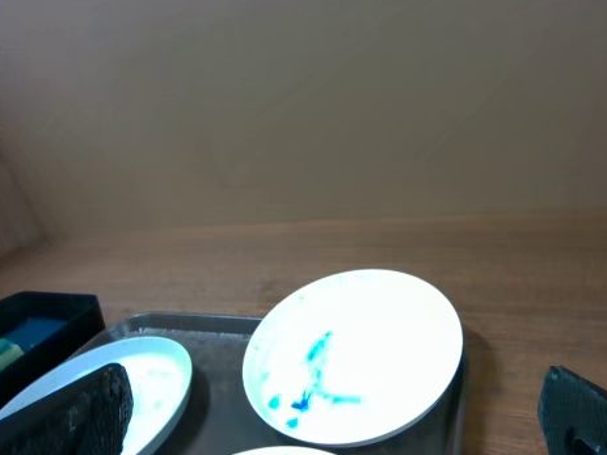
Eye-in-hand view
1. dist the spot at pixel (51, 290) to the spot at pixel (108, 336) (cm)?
26.7
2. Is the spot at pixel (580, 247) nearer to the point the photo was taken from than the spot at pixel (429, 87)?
yes
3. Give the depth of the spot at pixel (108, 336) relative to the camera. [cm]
50.2
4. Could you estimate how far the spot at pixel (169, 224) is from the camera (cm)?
84.7
